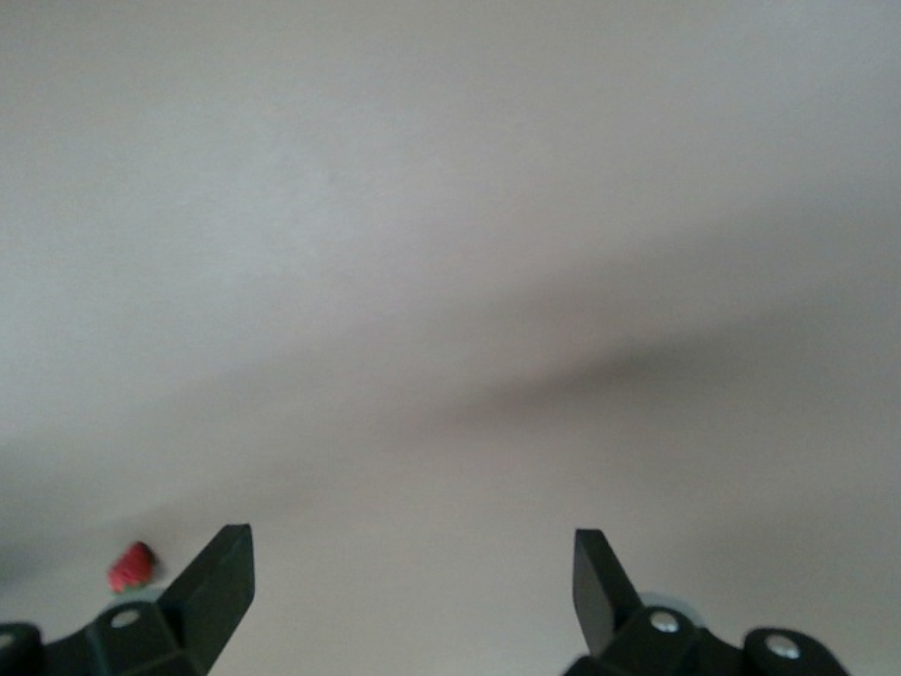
<question>From the gripper's perspective, how far above or below its aim is the lone strawberry seen at (131, 566) in centimeters?</question>
<answer>down 15.4</answer>
<question>Can you tell how far the lone strawberry seen at (131, 566) is from the camera in centimeters? Number only.</question>
<answer>43.5</answer>
<question>In this picture, the lone strawberry seen at (131, 566) is left of the gripper or right?</question>
<answer>left</answer>
